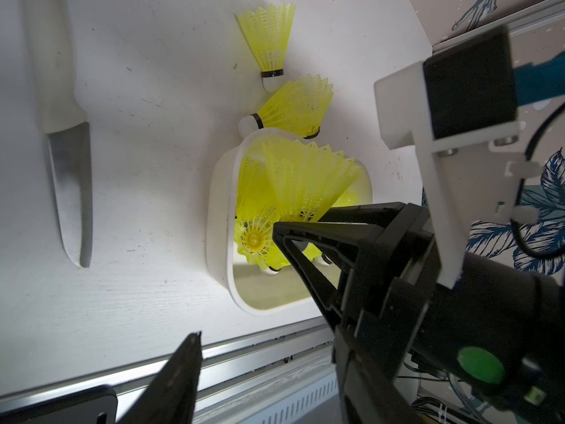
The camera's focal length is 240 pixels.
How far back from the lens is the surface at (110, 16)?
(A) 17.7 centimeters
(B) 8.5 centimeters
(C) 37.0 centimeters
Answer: (A)
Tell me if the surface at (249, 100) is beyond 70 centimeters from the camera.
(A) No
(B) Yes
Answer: (A)
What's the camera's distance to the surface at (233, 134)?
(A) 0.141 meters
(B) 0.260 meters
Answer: (B)
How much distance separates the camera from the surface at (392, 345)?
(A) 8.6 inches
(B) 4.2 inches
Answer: (B)
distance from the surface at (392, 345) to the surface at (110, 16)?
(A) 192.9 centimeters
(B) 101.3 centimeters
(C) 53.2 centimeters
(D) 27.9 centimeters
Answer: (D)
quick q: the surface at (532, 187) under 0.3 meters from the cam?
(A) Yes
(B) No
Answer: (B)
